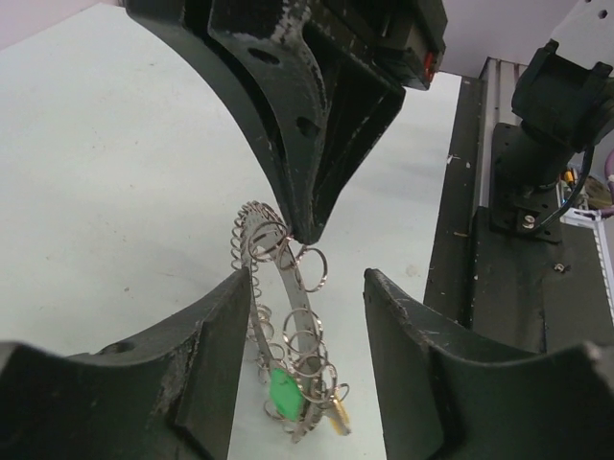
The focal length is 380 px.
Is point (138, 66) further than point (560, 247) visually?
Yes

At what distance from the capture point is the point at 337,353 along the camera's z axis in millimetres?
302

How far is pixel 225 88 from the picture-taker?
0.383 ft

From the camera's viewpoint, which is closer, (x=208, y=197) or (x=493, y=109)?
(x=208, y=197)

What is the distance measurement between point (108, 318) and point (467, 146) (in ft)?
1.535

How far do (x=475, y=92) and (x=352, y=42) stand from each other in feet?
1.932

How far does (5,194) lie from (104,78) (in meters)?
0.246

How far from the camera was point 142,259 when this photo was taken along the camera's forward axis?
34.8 cm

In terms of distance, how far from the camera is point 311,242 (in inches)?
7.04

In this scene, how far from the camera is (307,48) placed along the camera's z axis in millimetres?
84

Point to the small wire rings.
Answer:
(305, 356)

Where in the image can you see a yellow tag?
(339, 414)

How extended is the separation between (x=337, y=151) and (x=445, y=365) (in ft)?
0.362

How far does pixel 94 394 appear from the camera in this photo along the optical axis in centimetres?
4.8

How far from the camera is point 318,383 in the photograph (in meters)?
0.186

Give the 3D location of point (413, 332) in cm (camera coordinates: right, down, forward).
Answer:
(2.4, 2.3, 8.6)

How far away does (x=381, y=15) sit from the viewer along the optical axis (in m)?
0.113

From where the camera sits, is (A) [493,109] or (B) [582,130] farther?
(A) [493,109]

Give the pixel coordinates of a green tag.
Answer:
(279, 393)

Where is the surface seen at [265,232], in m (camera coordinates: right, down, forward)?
(-0.022, 0.000, 0.185)
